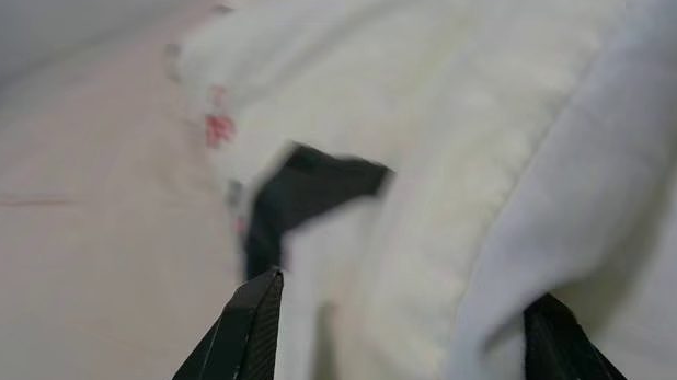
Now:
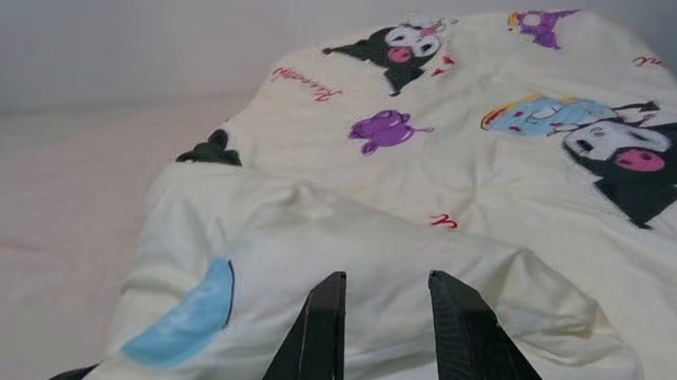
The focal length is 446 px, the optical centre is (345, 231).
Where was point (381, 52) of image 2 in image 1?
out of view
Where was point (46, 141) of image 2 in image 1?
[56, 84]
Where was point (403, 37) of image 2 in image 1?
out of view
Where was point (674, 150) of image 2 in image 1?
out of view
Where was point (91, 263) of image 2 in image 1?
[96, 208]
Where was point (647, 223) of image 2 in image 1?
out of view
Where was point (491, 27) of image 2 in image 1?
out of view
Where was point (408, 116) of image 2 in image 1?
out of view
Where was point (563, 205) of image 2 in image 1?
out of view
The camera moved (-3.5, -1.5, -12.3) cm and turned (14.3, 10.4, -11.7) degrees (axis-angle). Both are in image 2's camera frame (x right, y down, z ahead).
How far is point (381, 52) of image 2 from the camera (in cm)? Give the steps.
Same point in image 1: out of view, so can't triangulate
Depth ≈ 76.5 cm
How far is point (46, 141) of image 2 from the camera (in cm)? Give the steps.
Same point in image 1: (56, 84)
Lens distortion: small
Without the rotation = (56, 84) rotated by (-14.3, -10.4, 11.7) degrees = (-19, 122)
Shift in x = -19 − 46 = -65 px
Pixels from centre = -19 − 345 = -364 px
Depth = (focal length × move right − pixels from centre × move ahead) / shift = (446 × (-3.5) − (-364) × (-12.3)) / (-65) = (-1561 − 4477.2) / (-65) = -6038.2 / (-65) = 92.9 cm
